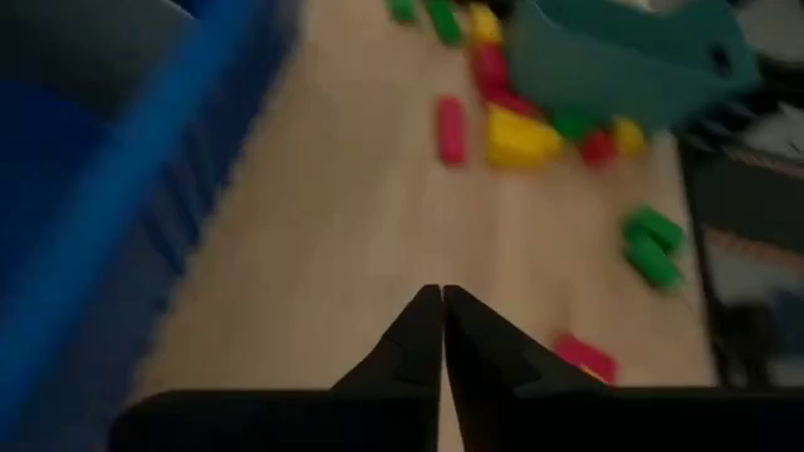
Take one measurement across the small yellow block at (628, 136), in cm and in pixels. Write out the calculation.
Actual size ≈ 4.8 cm
Opposite edges: (624, 118), (633, 155)
Size in pixels = sqrt((633 - 624)^2 + (155 - 118)^2) = 38 px
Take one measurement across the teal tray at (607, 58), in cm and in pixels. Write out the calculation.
Actual size ≈ 27.6 cm
Opposite edges: (510, 65), (755, 65)
Size in pixels = 755 - 510 = 245 px
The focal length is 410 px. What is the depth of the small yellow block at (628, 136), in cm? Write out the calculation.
Depth = focal length * actual size / size in pixels = 410 * 4.8 / 38 = 51.8 cm
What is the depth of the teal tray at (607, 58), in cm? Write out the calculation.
Depth = focal length * actual size / size in pixels = 410 * 27.6 / 245 = 46.2 cm
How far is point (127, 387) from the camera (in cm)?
29.0
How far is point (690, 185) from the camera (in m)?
0.536
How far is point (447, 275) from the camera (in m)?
0.405
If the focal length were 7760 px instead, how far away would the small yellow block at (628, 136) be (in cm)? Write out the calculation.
Depth = focal length * actual size / size in pixels = 7760 * 4.8 / 38 = 980.2 cm
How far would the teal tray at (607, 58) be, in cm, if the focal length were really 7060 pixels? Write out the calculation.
Depth = focal length * actual size / size in pixels = 7060 * 27.6 / 245 = 795.3 cm
